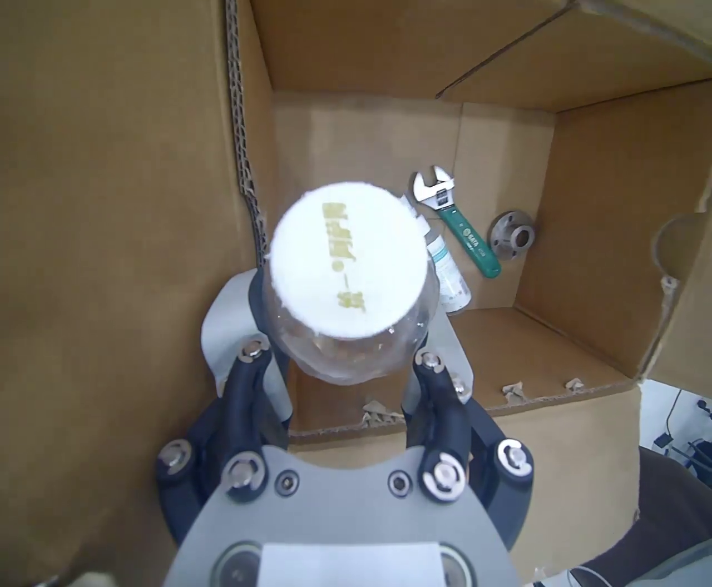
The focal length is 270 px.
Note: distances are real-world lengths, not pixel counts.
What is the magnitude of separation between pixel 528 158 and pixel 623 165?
92 mm

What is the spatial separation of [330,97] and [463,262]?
8.77 inches

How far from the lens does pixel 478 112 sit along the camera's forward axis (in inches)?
10.27

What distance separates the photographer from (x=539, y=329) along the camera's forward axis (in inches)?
11.59

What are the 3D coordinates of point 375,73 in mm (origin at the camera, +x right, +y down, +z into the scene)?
(23, -174, 198)

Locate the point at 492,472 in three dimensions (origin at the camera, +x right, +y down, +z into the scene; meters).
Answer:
(0.040, 0.048, 0.070)

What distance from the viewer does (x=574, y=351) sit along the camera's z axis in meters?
0.26

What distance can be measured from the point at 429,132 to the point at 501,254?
0.16 meters

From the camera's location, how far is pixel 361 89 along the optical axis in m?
0.23

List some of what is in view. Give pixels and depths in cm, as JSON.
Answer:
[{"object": "green-handled adjustable wrench", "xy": [460, 227], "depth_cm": 29.0}, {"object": "small white spray bottle", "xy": [448, 271], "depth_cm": 28.0}, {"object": "round metal flange", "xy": [513, 236], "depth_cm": 29.8}]

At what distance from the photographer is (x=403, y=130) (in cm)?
25.7

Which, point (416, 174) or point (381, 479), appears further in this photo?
point (416, 174)

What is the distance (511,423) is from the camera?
0.19 metres

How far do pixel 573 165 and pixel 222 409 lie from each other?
14.52 inches

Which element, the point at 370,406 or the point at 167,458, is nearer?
the point at 167,458

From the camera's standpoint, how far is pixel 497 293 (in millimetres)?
337

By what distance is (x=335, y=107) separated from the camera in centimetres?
24.1

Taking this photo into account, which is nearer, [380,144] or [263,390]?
[263,390]
